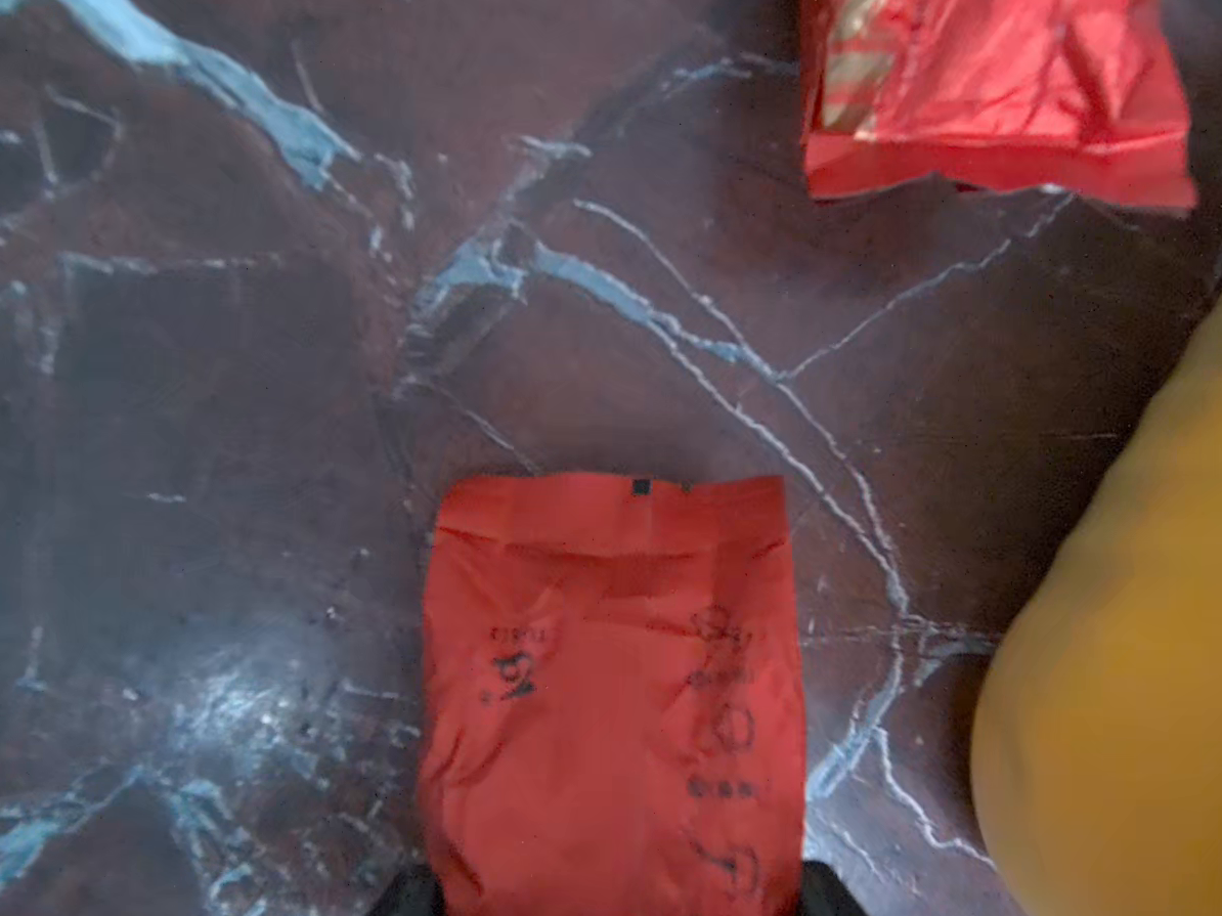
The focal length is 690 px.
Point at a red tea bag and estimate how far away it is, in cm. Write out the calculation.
Position in the image: (615, 663)
Opposite edges: (418, 796), (802, 796)
Size in pixels = 802 - 418 = 384 px
Real size ≈ 5.1 cm
Distance from the camera = focal length × real size / size in pixels = 690 × 5.1 / 384 = 9.2 cm
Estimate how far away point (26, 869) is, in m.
0.111
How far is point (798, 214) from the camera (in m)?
0.123
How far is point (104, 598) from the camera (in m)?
0.109
